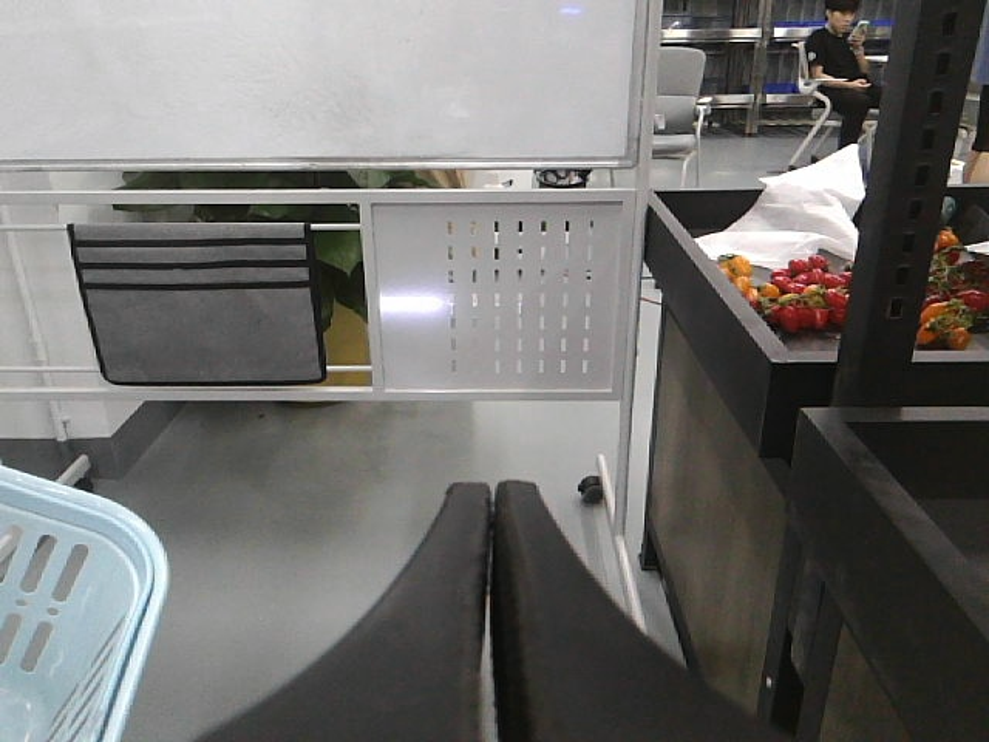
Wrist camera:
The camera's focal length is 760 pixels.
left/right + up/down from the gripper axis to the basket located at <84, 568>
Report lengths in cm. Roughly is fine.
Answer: 21 left / 18 down
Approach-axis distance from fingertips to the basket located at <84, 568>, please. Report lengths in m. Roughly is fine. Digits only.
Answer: 0.24
